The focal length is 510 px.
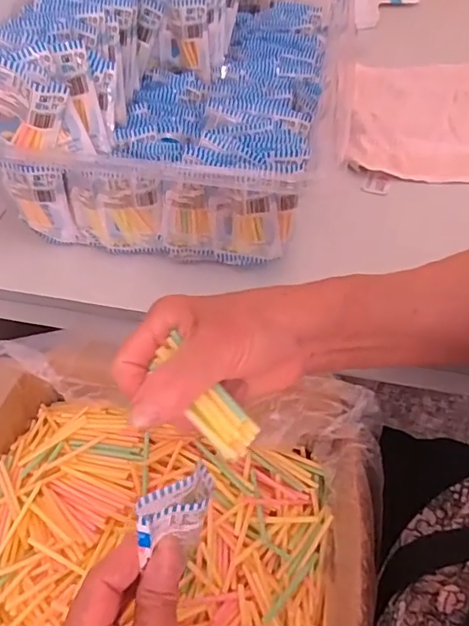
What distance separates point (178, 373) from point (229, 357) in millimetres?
27

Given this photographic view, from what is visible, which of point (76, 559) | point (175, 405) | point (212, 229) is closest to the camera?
point (175, 405)

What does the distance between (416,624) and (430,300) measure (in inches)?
7.12

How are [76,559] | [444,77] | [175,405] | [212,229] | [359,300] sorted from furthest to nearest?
1. [444,77]
2. [212,229]
3. [76,559]
4. [359,300]
5. [175,405]

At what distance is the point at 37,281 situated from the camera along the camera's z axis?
1.616 feet

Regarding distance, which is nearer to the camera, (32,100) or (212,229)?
(32,100)

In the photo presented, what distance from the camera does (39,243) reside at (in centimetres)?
51.6

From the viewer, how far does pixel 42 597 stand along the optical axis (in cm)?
34.0

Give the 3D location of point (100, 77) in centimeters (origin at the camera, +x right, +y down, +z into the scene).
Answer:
(-11.8, -20.7, 43.8)

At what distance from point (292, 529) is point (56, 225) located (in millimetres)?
350

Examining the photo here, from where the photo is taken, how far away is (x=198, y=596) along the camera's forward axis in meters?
0.346

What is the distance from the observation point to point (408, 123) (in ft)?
2.183

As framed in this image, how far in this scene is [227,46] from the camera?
62.3 cm

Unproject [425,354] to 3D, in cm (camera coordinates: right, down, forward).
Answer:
(11.5, 2.5, 32.2)

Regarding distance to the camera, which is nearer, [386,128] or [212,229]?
[212,229]

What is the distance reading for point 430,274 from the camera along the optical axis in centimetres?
32.6

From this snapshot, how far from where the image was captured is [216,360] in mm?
258

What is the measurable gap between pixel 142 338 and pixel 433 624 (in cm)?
22.4

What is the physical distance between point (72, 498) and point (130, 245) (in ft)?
0.793

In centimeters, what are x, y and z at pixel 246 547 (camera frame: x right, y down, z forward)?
(0.7, 16.6, 37.0)

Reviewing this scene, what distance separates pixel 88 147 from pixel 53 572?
1.085 ft

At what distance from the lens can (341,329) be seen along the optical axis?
296 millimetres

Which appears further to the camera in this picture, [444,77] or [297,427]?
[444,77]
